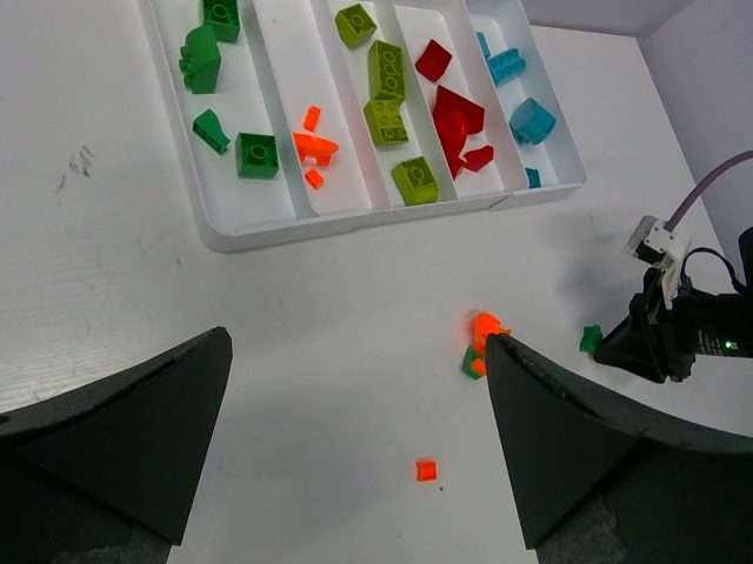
Which is the farther of the dark green plastic brick at (254, 149) and the orange plastic brick at (312, 116) from the gripper's fingertips?
orange plastic brick

Is the gripper currently left of the small dark green lego at (200, 53)? (Y/N)
N

Please state whether the small dark green lego at (200, 53) is down or up from the dark green plastic brick at (254, 149) in the image frame.
up

Is it true that advancing the gripper 10 cm would make its fingertips overshoot the small dark green lego at (200, 53)? (Y/N)
N

